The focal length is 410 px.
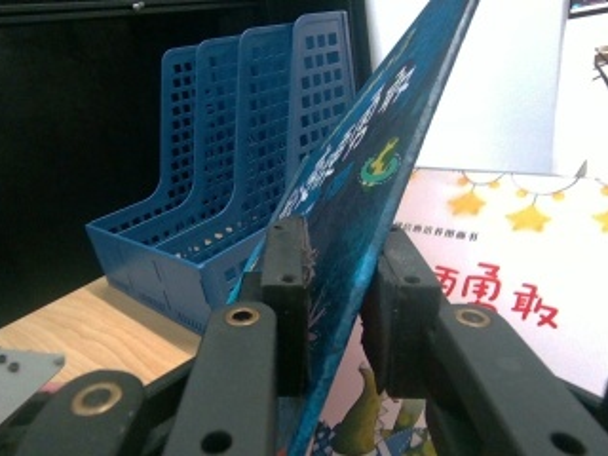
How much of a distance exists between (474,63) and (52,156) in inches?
51.91

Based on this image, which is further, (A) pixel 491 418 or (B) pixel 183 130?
(B) pixel 183 130

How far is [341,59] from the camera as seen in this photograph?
0.453 m

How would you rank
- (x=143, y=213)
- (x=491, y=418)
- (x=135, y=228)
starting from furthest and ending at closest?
(x=143, y=213)
(x=135, y=228)
(x=491, y=418)

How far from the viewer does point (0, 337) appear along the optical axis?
47.8cm

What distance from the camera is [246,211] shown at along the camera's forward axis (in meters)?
0.495

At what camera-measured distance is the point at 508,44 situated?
1254mm

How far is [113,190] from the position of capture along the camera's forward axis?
4.167 feet

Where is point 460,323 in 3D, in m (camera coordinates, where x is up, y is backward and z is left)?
(-0.016, -0.070, -0.027)

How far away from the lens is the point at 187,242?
43.9cm

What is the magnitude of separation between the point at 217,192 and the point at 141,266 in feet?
0.521

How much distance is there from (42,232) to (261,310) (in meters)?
1.281

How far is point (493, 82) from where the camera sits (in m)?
1.336

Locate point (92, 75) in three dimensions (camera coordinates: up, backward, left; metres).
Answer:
(0.445, -1.183, 0.616)

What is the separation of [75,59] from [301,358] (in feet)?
4.399

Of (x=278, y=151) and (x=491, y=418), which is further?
(x=278, y=151)

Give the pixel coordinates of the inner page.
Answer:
(523,285)

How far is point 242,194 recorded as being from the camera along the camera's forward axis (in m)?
0.487
